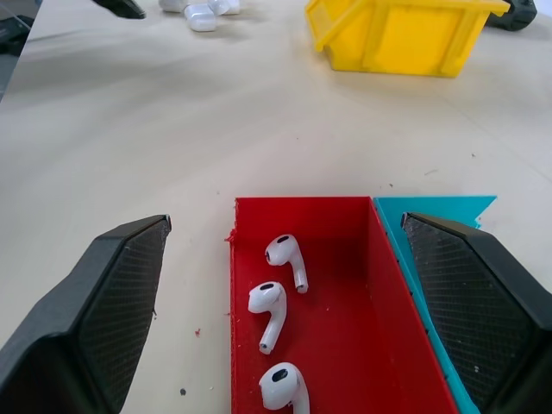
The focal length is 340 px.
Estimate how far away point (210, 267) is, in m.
0.191
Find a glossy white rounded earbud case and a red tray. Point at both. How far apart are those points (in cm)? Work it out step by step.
Glossy white rounded earbud case: at (267, 297), depth ≈ 16.3 cm
Red tray: at (354, 334), depth ≈ 16.7 cm
Difference across the image ≈ 4.7 cm
Depth difference = 16.7 - 16.3 = 0.4 cm
Total distance = sqrt(difference across the image^2 + depth difference^2) = sqrt(4.7^2 + 0.4^2) = 4.7 cm
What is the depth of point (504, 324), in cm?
6.2
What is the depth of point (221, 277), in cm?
18.7
